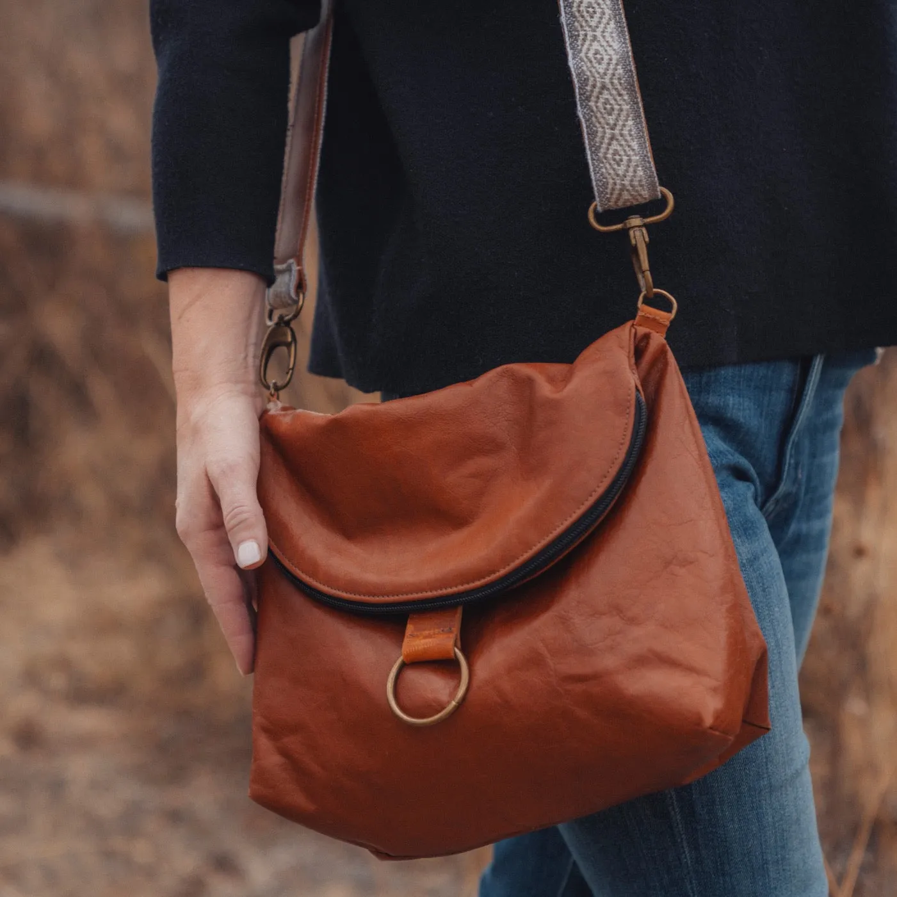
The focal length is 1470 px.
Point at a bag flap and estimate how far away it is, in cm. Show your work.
Location: (447, 476)
Endpoints: (269, 537), (638, 405)
Size in pixels = sqrt((638 - 269)^2 + (537 - 405)^2) = 392 px
Physical size: about 19.0 cm
Distance = focal length * physical size / size in pixels = 1470 * 19.0 / 392 = 71.2 cm
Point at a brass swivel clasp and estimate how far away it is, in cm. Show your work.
Location: (282, 324)
Endpoints: (271, 399), (290, 259)
Size in pixels = sqrt((290 - 271)^2 + (399 - 259)^2) = 141 px
Physical size: about 7.9 cm
Distance = focal length * physical size / size in pixels = 1470 * 7.9 / 141 = 82.4 cm
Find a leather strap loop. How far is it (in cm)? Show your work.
Location: (432, 635)
Endpoints: (402, 657), (462, 609)
Size in pixels = sqrt((462 - 402)^2 + (657 - 609)^2) = 77 px
Physical size: about 3.6 cm
Distance = focal length * physical size / size in pixels = 1470 * 3.6 / 77 = 68.7 cm
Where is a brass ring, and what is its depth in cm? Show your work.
Location: (444, 709)
Endpoints: (389, 705), (469, 682)
Size in pixels = sqrt((469 - 389)^2 + (705 - 682)^2) = 83 px
Physical size: about 3.8 cm
Distance = focal length * physical size / size in pixels = 1470 * 3.8 / 83 = 67.3 cm
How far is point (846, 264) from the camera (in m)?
0.761
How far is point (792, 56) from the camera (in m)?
0.741
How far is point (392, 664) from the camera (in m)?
0.711
